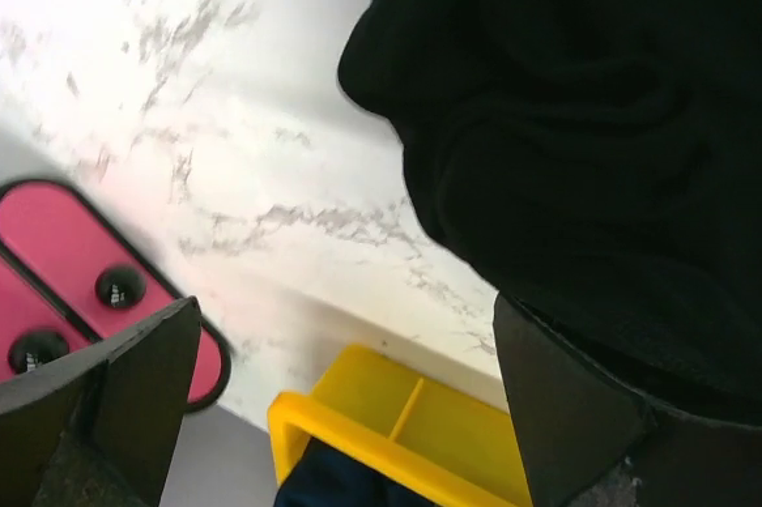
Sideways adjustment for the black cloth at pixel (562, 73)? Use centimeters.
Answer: right: 4.6
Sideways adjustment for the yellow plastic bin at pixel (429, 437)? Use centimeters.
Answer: right: 3.9
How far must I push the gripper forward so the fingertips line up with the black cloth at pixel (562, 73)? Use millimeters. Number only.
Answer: 14
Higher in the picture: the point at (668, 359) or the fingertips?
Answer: the fingertips
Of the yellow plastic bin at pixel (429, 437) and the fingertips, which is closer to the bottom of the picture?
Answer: the yellow plastic bin at pixel (429, 437)
